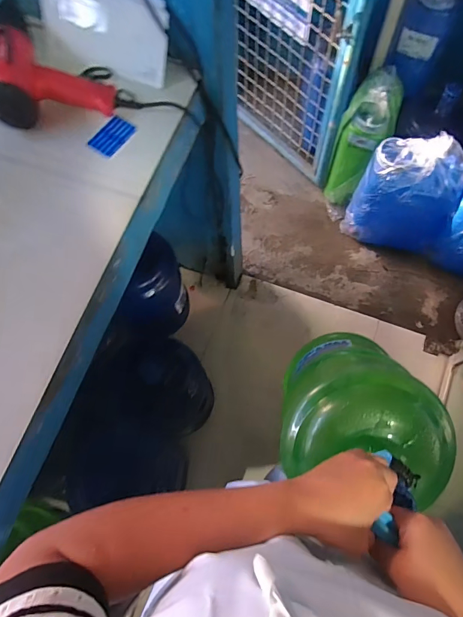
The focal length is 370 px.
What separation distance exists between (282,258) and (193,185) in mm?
650

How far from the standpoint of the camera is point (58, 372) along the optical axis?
565 mm

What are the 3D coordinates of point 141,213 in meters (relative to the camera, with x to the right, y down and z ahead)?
(-0.149, -0.157, 0.681)

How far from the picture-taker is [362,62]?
59.69 inches

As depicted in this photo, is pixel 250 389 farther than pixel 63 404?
Yes

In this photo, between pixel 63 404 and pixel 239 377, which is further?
pixel 239 377

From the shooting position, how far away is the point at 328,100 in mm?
1411

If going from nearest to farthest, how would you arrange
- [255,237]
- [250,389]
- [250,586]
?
1. [250,586]
2. [250,389]
3. [255,237]

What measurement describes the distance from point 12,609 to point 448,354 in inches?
59.50

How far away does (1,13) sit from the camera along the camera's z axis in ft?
2.595

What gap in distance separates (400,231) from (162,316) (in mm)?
1008

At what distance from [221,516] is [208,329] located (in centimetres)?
122.6

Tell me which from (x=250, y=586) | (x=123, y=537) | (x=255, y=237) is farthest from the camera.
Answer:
(x=255, y=237)

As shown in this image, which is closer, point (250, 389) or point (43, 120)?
point (43, 120)

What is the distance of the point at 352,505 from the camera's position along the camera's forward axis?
313 mm

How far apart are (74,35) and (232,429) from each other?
1227 mm

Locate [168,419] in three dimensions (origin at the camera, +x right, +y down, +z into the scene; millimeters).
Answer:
(-165, 301, 991)

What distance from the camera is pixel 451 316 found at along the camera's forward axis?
1475mm

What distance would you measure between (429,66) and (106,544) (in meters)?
1.748

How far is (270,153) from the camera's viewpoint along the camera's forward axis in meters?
1.869

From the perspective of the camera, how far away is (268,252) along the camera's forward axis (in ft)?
5.437

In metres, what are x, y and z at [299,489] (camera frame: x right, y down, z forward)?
(0.061, 0.164, 0.318)

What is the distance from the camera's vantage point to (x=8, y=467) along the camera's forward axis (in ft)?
1.675
